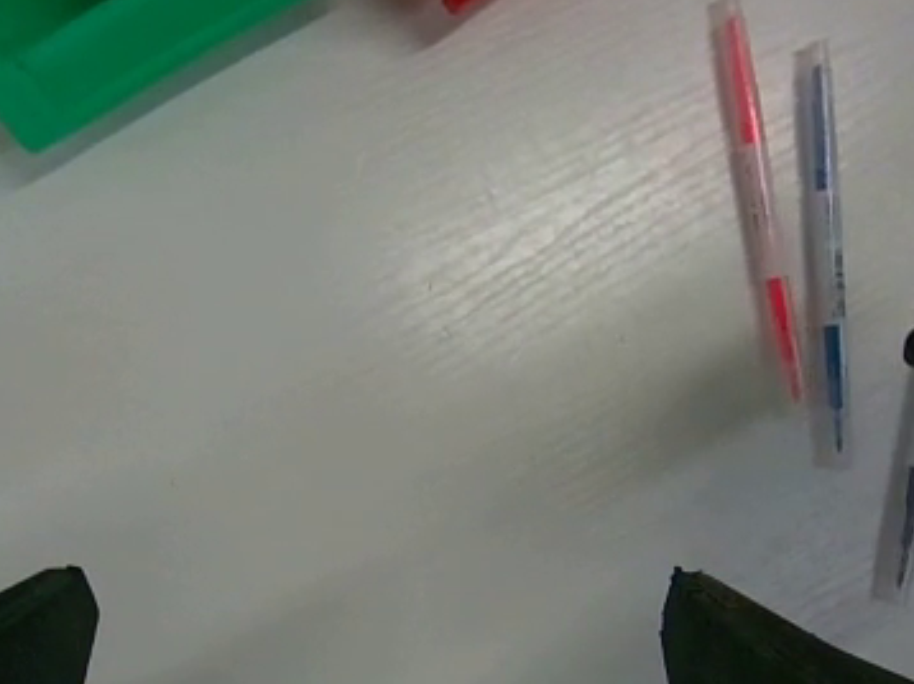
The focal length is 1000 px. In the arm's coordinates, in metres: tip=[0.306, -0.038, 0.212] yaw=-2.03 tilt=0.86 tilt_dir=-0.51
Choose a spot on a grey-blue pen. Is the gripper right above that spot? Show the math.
Grey-blue pen: at (815, 80)
Where the gripper would land: (357, 518)
Error right in the picture: about 0.168 m
Error up in the picture: about 0.157 m
Picture right, in the arm's axes = (cos(yaw), sin(yaw)) = (cos(-2.03), sin(-2.03)) = (-0.443, -0.896)
Picture up, in the arm's axes = (-sin(yaw), cos(yaw)) = (0.896, -0.443)
Move = error right * picture right + error up * picture up = 0.168 * (-0.443, -0.896) + 0.157 * (0.896, -0.443) = (0.066, -0.220) m
Goal = tip + move = (0.306, -0.038) + (0.066, -0.220) = (0.372, -0.258) m
Distance to move = sqrt(0.066^2 + (-0.220)^2) = 0.230 m
Lined up (within 0.02 m)? 0.230 >= 0.02, so no
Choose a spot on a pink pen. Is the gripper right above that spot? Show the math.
Pink pen: at (728, 37)
Where the gripper would land: (357, 518)
Error right in the picture: about 0.134 m
Error up in the picture: about 0.171 m
Picture right, in the arm's axes = (cos(yaw), sin(yaw)) = (cos(-2.03), sin(-2.03)) = (-0.443, -0.896)
Picture up, in the arm's axes = (-sin(yaw), cos(yaw)) = (0.896, -0.443)
Move = error right * picture right + error up * picture up = 0.134 * (-0.443, -0.896) + 0.171 * (0.896, -0.443) = (0.094, -0.196) m
Goal = tip + move = (0.306, -0.038) + (0.094, -0.196) = (0.400, -0.234) m
Distance to move = sqrt(0.094^2 + (-0.196)^2) = 0.217 m
Lined up (within 0.02 m)? 0.217 >= 0.02, so no
